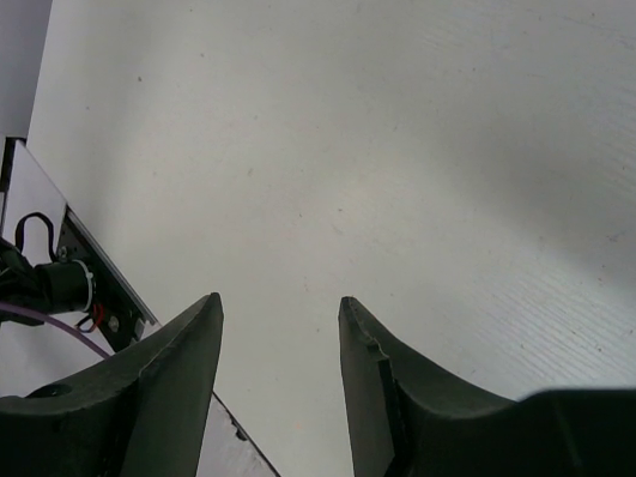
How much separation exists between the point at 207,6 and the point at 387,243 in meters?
0.280

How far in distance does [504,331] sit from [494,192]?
0.081 metres

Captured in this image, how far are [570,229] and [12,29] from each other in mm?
744

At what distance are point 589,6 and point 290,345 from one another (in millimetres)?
292

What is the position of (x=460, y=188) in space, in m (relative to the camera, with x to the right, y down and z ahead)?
(0.086, -0.030, 0.288)

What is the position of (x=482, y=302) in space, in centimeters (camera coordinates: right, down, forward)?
(9.8, 3.8, 28.2)

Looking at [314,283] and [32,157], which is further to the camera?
[32,157]

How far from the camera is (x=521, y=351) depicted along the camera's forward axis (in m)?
0.269

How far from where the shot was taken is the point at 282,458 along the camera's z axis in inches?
15.28

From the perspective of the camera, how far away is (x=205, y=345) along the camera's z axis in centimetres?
11.9

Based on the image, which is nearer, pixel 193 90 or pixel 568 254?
pixel 568 254

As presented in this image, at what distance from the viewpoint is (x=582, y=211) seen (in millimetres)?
248

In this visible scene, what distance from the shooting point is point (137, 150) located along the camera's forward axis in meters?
0.506

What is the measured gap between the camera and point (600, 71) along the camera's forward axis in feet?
0.794

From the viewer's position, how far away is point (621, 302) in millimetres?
239

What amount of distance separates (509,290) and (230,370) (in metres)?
0.262

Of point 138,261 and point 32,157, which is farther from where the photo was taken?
point 32,157

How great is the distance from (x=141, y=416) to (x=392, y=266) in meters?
0.258

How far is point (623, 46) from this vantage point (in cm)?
23.6

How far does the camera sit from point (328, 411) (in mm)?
357

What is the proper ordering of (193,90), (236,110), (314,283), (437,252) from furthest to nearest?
(193,90)
(236,110)
(314,283)
(437,252)

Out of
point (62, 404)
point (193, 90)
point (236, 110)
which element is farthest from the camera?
point (193, 90)

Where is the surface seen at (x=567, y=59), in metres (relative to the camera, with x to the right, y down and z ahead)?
(0.130, -0.093, 0.251)
